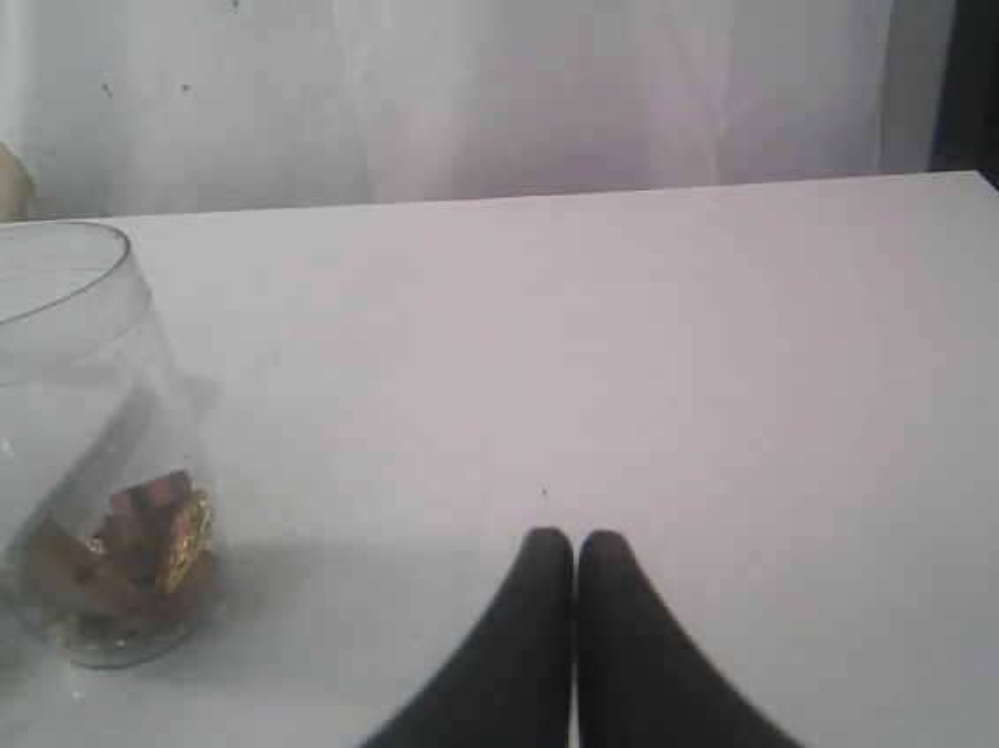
I need the approach-axis distance from the fingertips to the measuring cup at [99, 477].
Answer: 13.0 cm
Compared with the jaws, is the measuring cup at [99, 477] on the left or the right?
Answer: left
